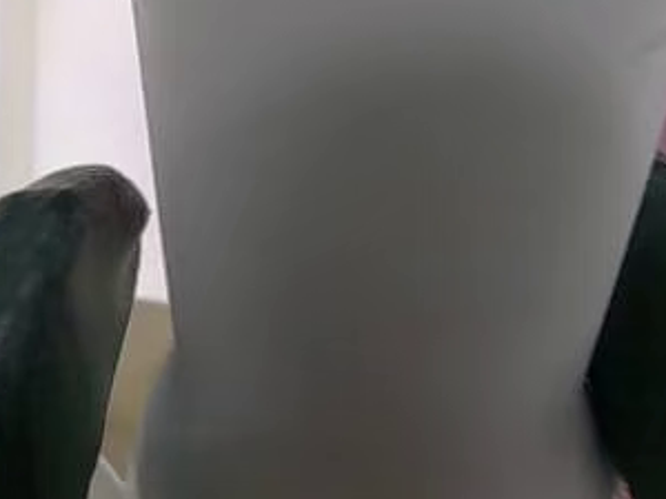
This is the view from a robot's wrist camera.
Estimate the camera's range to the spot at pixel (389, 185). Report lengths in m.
About 0.060 m

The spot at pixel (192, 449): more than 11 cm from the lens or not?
No

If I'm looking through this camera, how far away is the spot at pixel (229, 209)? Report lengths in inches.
About 2.5 in

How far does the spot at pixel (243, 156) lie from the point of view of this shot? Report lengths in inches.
About 2.4 in

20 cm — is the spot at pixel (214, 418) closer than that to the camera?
Yes

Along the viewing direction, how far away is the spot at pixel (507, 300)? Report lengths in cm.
About 6.6 cm

